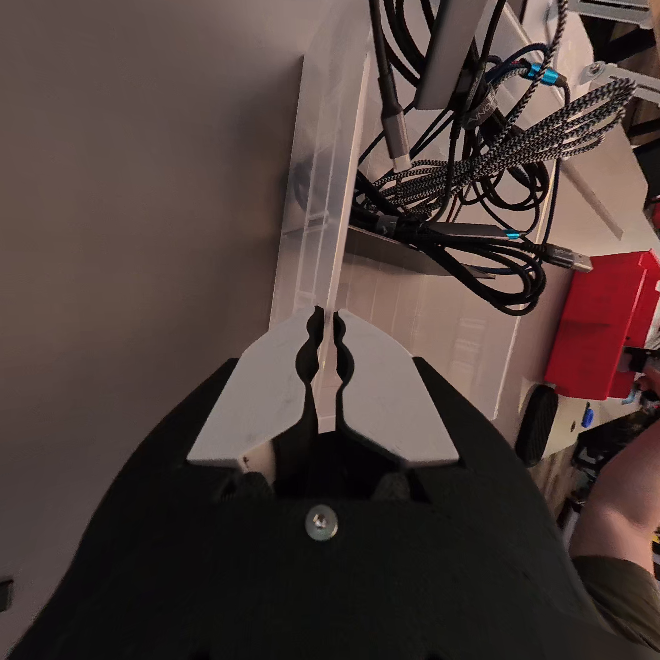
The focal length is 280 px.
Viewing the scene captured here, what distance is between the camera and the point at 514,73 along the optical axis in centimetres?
18.3

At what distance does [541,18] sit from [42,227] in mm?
573

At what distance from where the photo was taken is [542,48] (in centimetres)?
17.3

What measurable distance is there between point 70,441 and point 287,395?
18.1cm

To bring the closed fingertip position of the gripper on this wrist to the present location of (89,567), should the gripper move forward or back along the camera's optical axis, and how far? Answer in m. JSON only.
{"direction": "back", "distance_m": 0.096}

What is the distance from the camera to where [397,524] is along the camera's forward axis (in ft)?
0.16

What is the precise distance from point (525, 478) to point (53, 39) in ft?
0.87

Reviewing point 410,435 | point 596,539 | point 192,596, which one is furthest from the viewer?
point 596,539

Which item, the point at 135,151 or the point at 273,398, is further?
the point at 135,151

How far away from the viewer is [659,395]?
0.58 meters

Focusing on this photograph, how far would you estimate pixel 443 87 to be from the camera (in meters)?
0.15

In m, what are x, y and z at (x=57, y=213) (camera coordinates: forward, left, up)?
(0.150, 0.148, 0.063)

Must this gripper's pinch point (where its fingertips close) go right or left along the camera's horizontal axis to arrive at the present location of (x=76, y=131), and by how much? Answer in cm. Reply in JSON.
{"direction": "left", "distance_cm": 13.6}

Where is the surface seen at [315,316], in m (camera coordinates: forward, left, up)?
(0.120, 0.006, 0.006)

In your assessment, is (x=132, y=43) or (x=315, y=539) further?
(x=132, y=43)

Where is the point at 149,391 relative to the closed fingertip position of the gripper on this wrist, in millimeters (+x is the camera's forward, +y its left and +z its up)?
(46, 123, -51)

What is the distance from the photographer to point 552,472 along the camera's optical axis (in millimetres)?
3178

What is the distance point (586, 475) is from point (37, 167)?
5876mm

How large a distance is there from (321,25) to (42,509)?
35.1 centimetres

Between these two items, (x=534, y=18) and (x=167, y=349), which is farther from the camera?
(x=534, y=18)

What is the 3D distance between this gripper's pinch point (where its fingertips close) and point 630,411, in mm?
2048

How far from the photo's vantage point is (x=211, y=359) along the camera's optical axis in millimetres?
209

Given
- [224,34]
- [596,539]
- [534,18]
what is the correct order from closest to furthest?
[224,34] < [534,18] < [596,539]

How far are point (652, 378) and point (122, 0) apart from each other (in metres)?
0.94

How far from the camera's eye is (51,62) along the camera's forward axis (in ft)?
0.46

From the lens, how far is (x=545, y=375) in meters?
0.60

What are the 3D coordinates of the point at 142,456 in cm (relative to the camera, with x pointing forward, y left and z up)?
(6.5, 4.4, -3.0)
